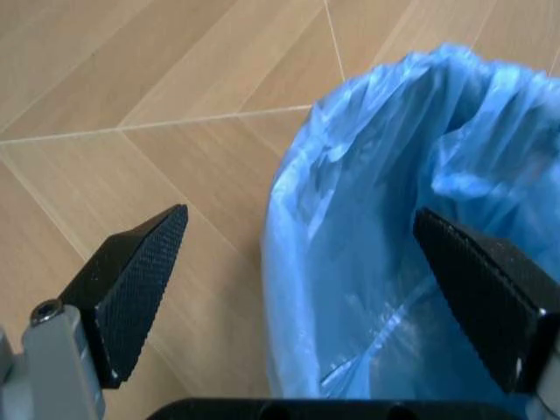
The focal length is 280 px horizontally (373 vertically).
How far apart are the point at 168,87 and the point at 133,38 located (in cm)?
12.8

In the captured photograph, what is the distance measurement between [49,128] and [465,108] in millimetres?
598

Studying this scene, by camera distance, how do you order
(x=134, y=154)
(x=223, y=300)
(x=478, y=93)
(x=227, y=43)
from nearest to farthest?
(x=478, y=93)
(x=223, y=300)
(x=134, y=154)
(x=227, y=43)

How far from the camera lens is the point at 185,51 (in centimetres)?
55.0

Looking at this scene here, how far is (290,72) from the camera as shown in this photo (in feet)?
1.780

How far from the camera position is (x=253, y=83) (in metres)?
0.530

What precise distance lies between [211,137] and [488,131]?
0.389m

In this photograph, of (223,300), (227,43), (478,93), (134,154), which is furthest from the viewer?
(227,43)

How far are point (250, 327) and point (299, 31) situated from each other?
45.0cm

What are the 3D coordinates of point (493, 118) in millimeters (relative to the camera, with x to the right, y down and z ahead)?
(162, -52, 209)

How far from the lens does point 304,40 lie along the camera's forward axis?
573 millimetres

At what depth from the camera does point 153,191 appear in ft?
1.466

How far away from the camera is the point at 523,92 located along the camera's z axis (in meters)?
0.196

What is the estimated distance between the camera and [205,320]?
384mm

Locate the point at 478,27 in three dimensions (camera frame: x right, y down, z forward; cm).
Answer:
(43.8, -30.1, 60.9)

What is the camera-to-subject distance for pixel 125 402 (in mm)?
348

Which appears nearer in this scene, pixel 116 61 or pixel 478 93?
pixel 478 93

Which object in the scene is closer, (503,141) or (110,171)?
(503,141)

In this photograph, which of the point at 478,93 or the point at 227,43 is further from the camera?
the point at 227,43

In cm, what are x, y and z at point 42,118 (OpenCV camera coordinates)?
(-40.7, -12.1, 48.5)

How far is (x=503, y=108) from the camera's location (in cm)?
20.4

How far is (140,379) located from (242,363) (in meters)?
0.130

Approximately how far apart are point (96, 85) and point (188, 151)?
0.211 m
